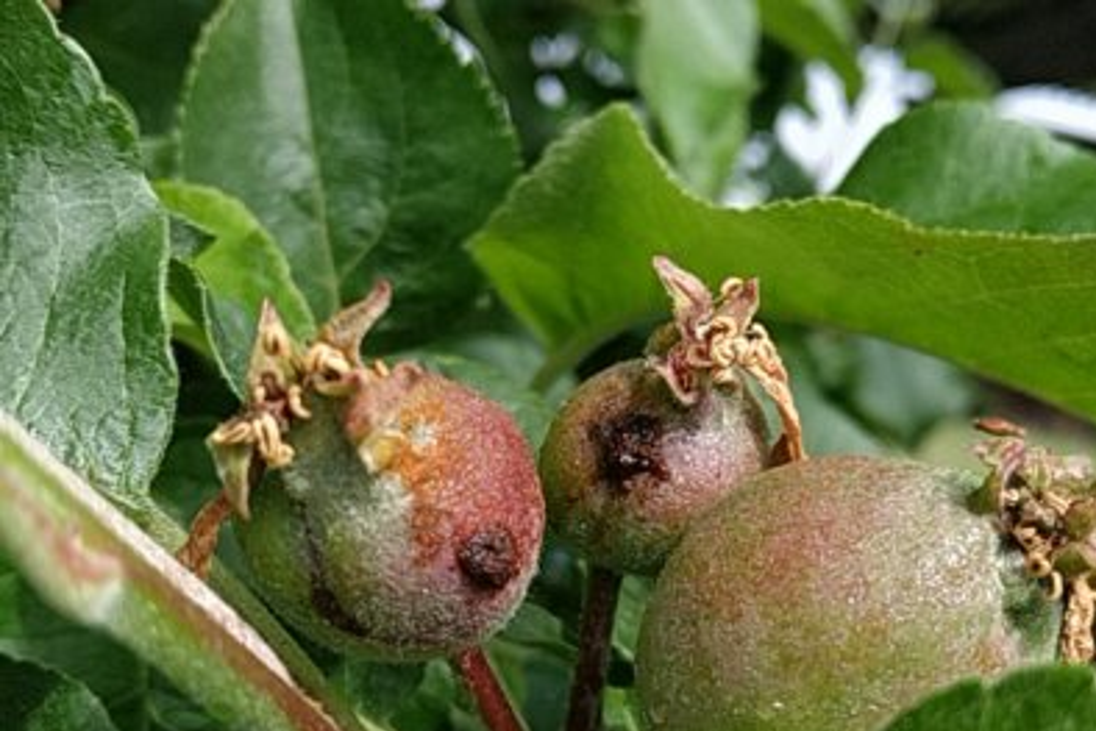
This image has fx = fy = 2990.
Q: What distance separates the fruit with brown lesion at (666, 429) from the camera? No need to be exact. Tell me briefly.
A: Maybe 0.16m.
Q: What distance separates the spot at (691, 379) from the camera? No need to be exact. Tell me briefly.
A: Maybe 0.16m.
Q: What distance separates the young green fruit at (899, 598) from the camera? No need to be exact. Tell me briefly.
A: Maybe 0.15m.
